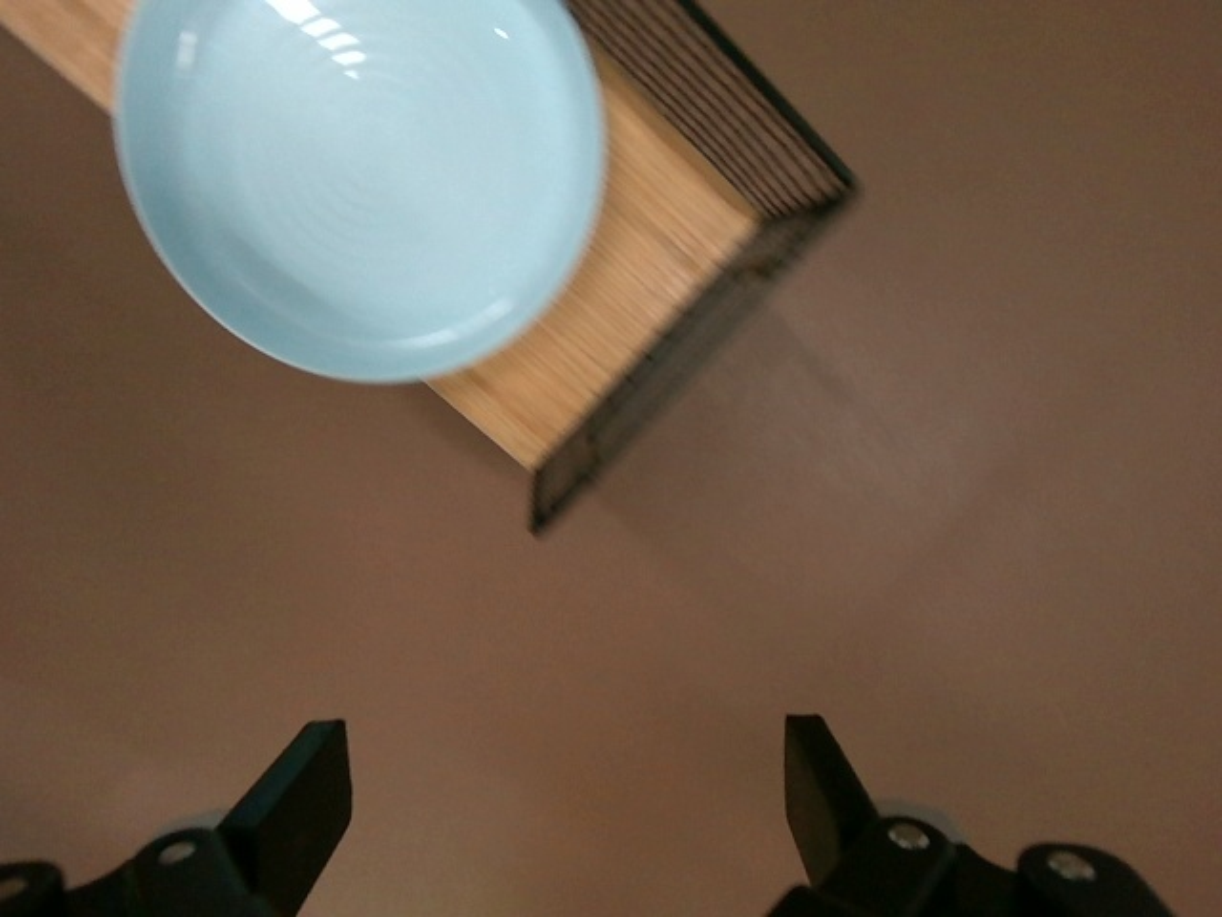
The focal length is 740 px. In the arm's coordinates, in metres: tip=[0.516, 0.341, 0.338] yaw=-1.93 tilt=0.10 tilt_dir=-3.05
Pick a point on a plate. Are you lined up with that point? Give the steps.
Plate: at (363, 176)
Going straight down, the gripper lands at: (571, 447)
Gap right in the picture ≈ -0.082 m
Gap up in the picture ≈ 0.147 m
Picture right, in the arm's axes = (cos(yaw), sin(yaw)) = (cos(-1.93), sin(-1.93)) = (-0.352, -0.936)
Picture up, in the arm's axes = (-sin(yaw), cos(yaw)) = (0.936, -0.352)
Move = gap right × picture right + gap up × picture up = -0.082 × (-0.352, -0.936) + 0.147 × (0.936, -0.352) = (0.166, 0.025) m
Target = tip + move = (0.516, 0.341) + (0.166, 0.025) = (0.682, 0.366) m
Distance to move = √(0.166² + 0.025²) = 0.168 m
Lined up (within 0.02 m)? 0.168 ≥ 0.02, so no
